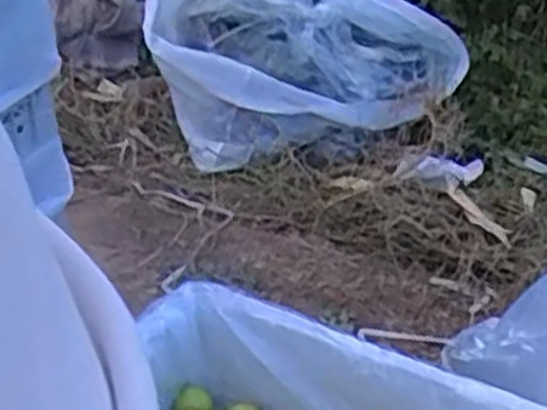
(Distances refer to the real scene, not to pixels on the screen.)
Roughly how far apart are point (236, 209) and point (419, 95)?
35.9 centimetres

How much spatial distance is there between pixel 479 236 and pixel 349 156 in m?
0.294

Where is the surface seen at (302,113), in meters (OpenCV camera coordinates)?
(0.049, -0.157, 1.551)

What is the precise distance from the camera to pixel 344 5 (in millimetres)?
1661

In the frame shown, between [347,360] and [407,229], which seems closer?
[347,360]

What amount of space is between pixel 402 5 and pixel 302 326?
90.9 cm

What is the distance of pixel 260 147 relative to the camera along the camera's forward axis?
5.116 ft

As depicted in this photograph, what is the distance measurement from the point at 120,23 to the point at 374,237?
0.773m

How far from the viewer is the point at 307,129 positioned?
156.6 centimetres

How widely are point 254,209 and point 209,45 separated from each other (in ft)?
0.955

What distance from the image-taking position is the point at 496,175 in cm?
160.8

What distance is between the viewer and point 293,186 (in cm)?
153.6

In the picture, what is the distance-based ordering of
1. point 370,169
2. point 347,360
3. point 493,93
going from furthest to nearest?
point 493,93
point 370,169
point 347,360

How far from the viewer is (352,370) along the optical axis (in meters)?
0.855

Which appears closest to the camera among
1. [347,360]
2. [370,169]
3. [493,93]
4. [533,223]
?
[347,360]

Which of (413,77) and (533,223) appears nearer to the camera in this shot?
(533,223)

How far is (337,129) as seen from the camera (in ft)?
5.129

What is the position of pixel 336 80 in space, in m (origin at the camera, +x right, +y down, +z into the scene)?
(0.107, -0.211, 1.529)

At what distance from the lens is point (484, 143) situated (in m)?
1.648

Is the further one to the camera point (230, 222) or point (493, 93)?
point (493, 93)

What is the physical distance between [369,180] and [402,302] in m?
0.293

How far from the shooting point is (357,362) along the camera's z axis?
0.843 metres

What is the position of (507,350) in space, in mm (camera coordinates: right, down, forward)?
(257, 160, 992)
